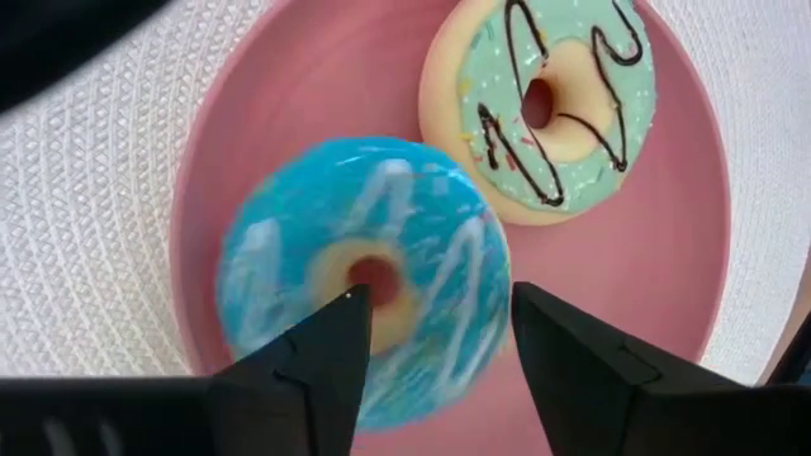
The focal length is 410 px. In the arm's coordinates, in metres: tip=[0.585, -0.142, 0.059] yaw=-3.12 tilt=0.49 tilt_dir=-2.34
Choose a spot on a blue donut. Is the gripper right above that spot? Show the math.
Blue donut: pixel (375, 200)
Where the gripper would land: (446, 303)
Error right in the image: about -0.019 m
Error up in the image: about 0.026 m
Image right, in the arm's axes = (cos(yaw), sin(yaw)) = (cos(-3.12), sin(-3.12)) = (-1.000, -0.022)
Image up, in the arm's axes = (-sin(yaw), cos(yaw)) = (0.022, -1.000)
Move = error right * image right + error up * image up = -0.019 * (-1.000, -0.022) + 0.026 * (0.022, -1.000) = (0.020, -0.026) m
Target = tip + move = (0.585, -0.142) + (0.020, -0.026) = (0.605, -0.168) m
Distance to move = sqrt(0.020^2 + (-0.026)^2) = 0.033 m
Lined up (within 0.02 m)? 0.033 >= 0.02, so no
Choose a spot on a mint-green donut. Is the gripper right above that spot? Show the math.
Mint-green donut: pixel (553, 185)
Where the gripper would land: (446, 303)
Error right in the image: about 0.039 m
Error up in the image: about 0.033 m
Image right, in the arm's axes = (cos(yaw), sin(yaw)) = (cos(-3.12), sin(-3.12)) = (-1.000, -0.022)
Image up, in the arm's axes = (-sin(yaw), cos(yaw)) = (0.022, -1.000)
Move = error right * image right + error up * image up = 0.039 * (-1.000, -0.022) + 0.033 * (0.022, -1.000) = (-0.038, -0.034) m
Target = tip + move = (0.585, -0.142) + (-0.038, -0.034) = (0.547, -0.176) m
Distance to move = sqrt((-0.038)^2 + (-0.034)^2) = 0.051 m
Lined up (within 0.02 m)? 0.051 >= 0.02, so no
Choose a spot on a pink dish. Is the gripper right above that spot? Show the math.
Pink dish: pixel (319, 80)
Where the gripper would land: (446, 303)
Error right in the image: about -0.028 m
Error up in the image: about 0.068 m
Image right, in the arm's axes = (cos(yaw), sin(yaw)) = (cos(-3.12), sin(-3.12)) = (-1.000, -0.022)
Image up, in the arm's axes = (-sin(yaw), cos(yaw)) = (0.022, -1.000)
Move = error right * image right + error up * image up = -0.028 * (-1.000, -0.022) + 0.068 * (0.022, -1.000) = (0.029, -0.067) m
Target = tip + move = (0.585, -0.142) + (0.029, -0.067) = (0.614, -0.209) m
Distance to move = sqrt(0.029^2 + (-0.067)^2) = 0.073 m
Lined up (within 0.02 m)? 0.073 >= 0.02, so no
